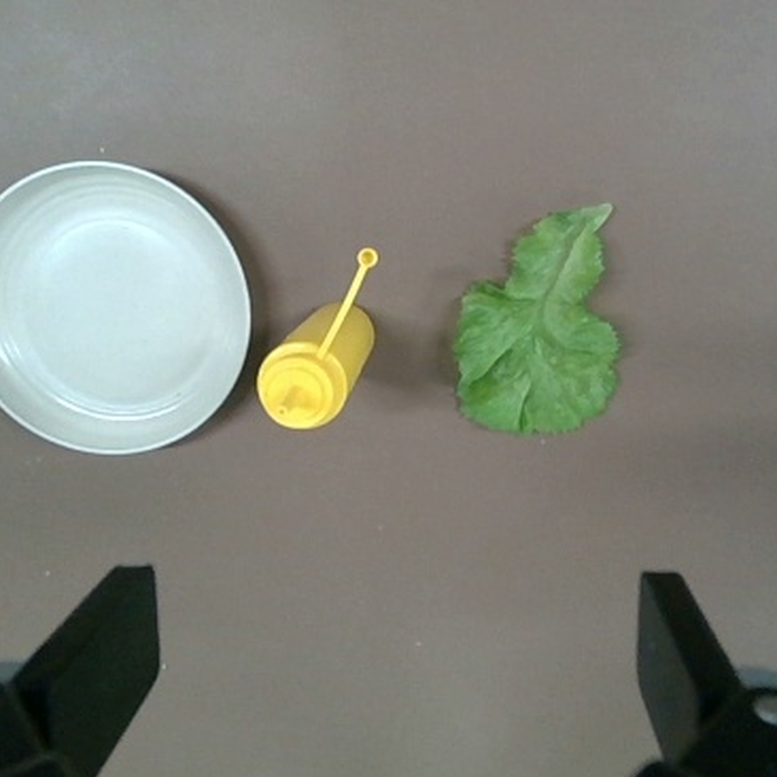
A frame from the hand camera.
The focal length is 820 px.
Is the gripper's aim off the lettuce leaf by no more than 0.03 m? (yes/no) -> no
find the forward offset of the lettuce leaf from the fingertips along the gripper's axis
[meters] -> 0.392
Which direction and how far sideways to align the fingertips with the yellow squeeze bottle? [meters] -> left: 0.064
